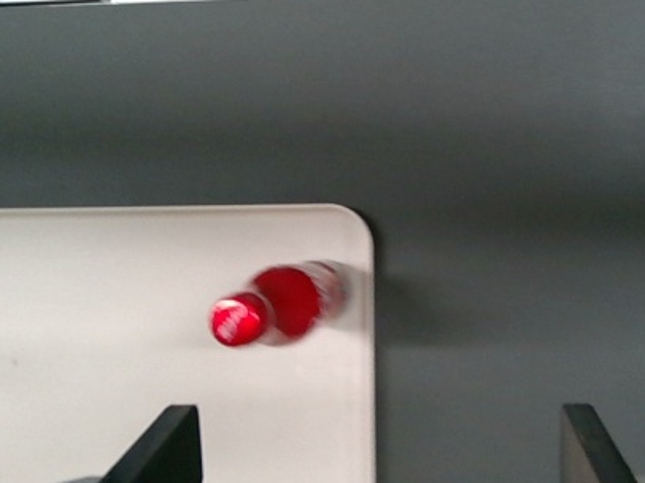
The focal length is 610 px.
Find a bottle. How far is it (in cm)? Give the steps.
Position in the image: (286, 299)
Edges: (261, 272), (295, 338)
Apparent size = sqrt((295 - 261)**2 + (338 - 272)**2) = 74 px
True size ~ 4.6 cm
Distance from the camera = focal length * true size / apparent size = 610 * 4.6 / 74 = 37.9 cm
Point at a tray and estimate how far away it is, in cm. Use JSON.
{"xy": [67, 315], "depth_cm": 51.0}
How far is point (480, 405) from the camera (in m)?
0.481
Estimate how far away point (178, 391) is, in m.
0.498
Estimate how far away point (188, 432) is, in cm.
13.3
